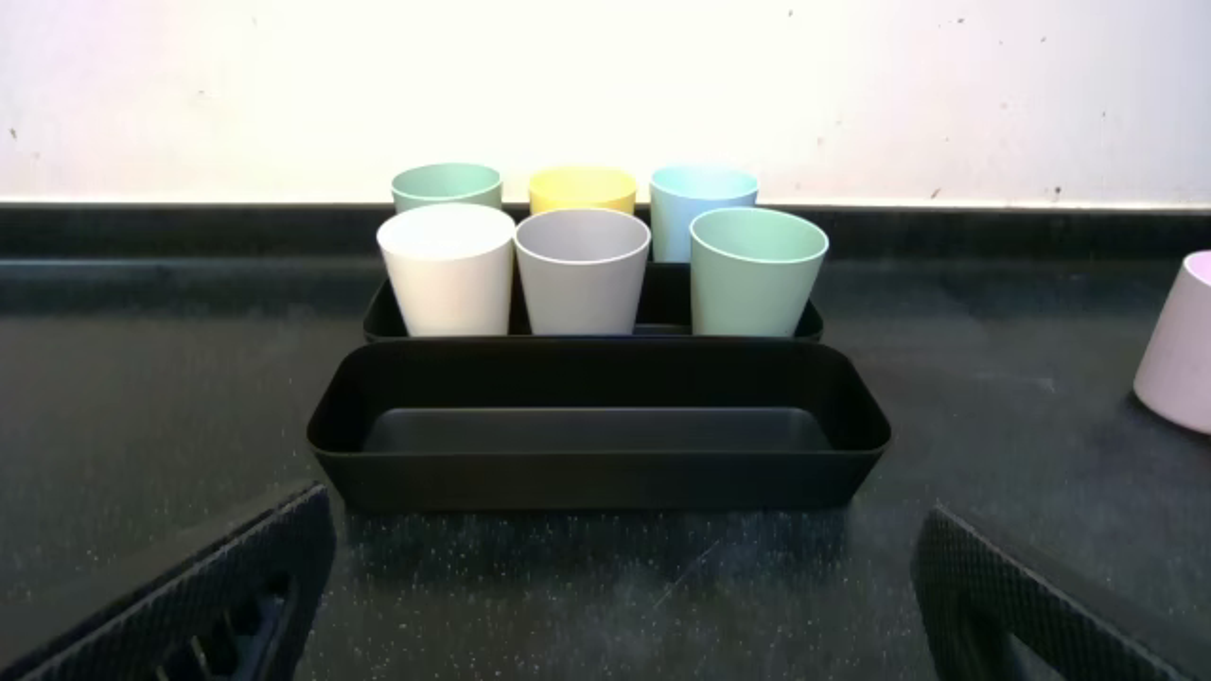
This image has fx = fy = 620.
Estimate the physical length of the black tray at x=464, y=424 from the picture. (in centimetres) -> 26.1 cm
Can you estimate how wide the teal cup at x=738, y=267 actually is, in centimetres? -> 6.5 cm
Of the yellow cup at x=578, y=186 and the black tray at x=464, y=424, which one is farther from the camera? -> The yellow cup
